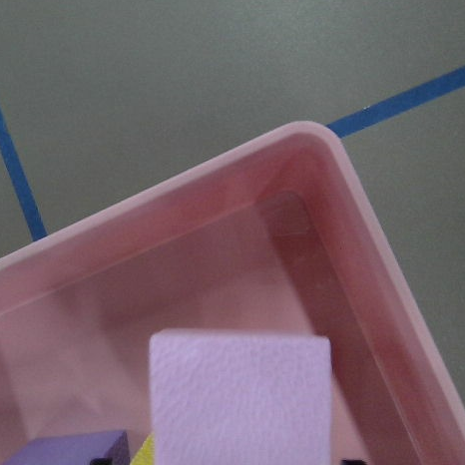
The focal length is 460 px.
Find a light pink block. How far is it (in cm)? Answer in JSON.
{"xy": [238, 399], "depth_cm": 13.7}
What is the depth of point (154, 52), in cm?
27.6
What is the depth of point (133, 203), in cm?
16.1
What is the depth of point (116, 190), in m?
0.28
